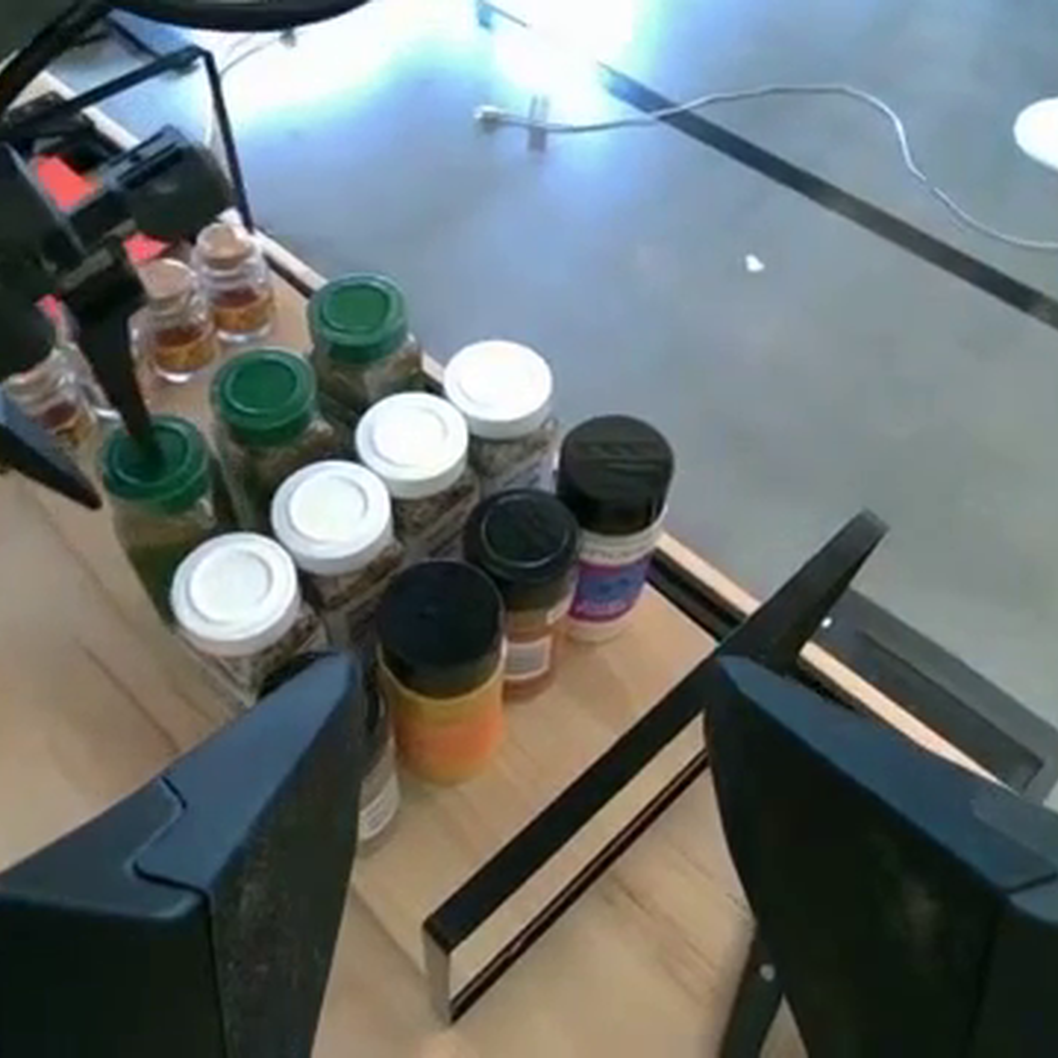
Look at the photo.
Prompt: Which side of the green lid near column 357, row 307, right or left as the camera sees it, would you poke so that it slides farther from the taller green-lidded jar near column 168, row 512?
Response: left

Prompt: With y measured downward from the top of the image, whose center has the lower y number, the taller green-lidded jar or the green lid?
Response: the green lid

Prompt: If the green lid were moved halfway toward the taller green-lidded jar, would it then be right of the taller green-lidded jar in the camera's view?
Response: yes

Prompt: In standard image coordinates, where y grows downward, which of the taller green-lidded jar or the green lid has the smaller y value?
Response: the green lid

